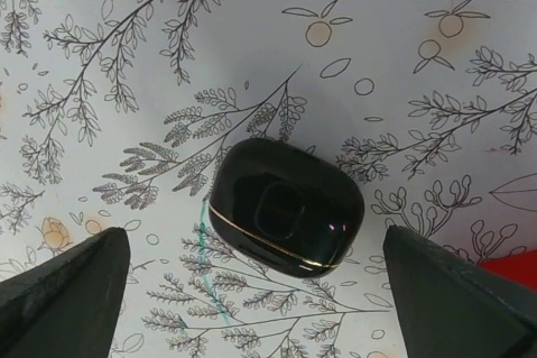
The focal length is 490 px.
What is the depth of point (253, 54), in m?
0.167
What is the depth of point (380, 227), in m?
0.178
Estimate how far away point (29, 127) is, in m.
0.217
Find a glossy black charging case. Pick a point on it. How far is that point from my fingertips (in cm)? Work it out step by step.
Where the fingertips would meet: pixel (256, 239), depth ≈ 14.9 cm
Glossy black charging case: pixel (285, 204), depth ≈ 16.2 cm
Forward = object depth − fingertip depth = 16.2 − 14.9 = 1.3 cm
Right of the fingertips ≈ 1.0 cm
Down from the fingertips ≈ -1.0 cm
Total distance = √(forward² + right² + down²) = √(1.3² + 1.0² + (-1.0)²) = 1.9 cm
